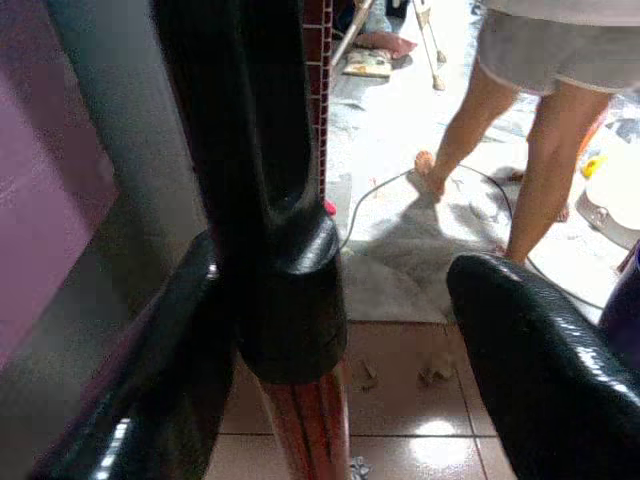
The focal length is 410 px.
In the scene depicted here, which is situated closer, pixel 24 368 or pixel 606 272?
pixel 24 368

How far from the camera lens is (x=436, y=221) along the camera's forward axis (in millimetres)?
1353

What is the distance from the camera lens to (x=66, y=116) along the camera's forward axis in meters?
0.519

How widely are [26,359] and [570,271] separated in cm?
127.6

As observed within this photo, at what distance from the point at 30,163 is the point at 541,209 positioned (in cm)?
101.8

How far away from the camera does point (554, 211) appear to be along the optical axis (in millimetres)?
993

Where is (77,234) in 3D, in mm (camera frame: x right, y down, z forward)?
(-322, -3, 531)

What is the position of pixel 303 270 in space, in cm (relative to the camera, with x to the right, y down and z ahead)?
(-0.3, 0.5, 6.6)

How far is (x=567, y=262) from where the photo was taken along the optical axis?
3.961 feet

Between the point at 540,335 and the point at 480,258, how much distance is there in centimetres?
3.0

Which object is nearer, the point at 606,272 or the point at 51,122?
the point at 51,122

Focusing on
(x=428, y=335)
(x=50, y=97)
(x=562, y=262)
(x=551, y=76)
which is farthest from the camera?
(x=562, y=262)

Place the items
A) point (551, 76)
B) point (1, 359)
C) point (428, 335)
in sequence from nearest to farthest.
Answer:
point (1, 359)
point (551, 76)
point (428, 335)

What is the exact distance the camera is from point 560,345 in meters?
0.062

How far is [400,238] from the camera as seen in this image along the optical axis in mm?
1284

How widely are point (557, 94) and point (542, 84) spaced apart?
0.148 ft

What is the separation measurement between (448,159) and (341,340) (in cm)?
129.2

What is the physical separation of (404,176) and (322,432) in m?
1.495

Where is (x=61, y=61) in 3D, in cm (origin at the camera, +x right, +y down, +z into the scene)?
(-33.2, -22.2, 51.4)

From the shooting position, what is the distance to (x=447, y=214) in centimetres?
138.2

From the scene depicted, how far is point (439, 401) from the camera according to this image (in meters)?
0.894

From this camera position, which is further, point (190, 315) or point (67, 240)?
point (67, 240)

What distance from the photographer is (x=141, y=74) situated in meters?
0.653
